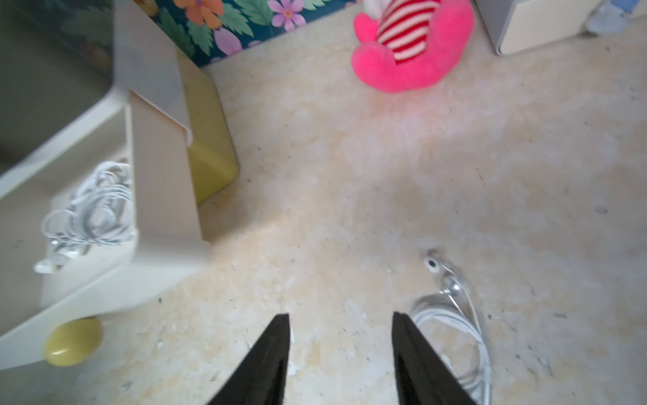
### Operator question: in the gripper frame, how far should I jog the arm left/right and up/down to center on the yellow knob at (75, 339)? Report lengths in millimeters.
182 mm to the left; 66 mm down

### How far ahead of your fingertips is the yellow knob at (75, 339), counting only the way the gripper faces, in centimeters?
About 3.7 cm

